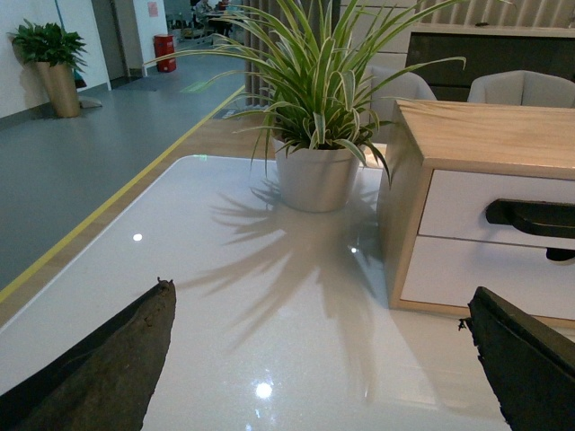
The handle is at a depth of 346 mm.
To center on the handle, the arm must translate right.
